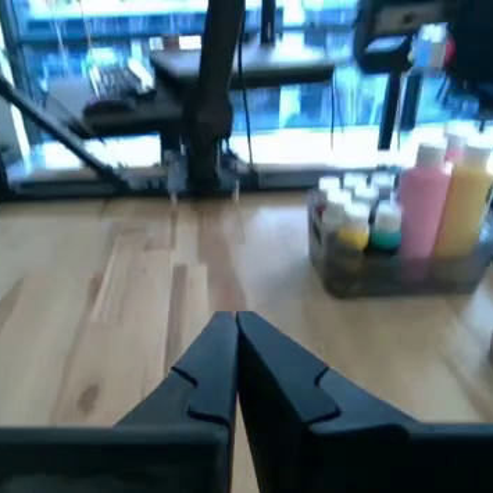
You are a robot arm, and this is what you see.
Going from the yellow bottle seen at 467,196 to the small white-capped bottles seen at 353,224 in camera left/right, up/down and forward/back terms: 117 millimeters to the left, 29 millimeters down and 10 millimeters forward.
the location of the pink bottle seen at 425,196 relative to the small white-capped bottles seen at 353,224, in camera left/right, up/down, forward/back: 75 millimeters to the right, 29 millimeters up and 7 millimeters back
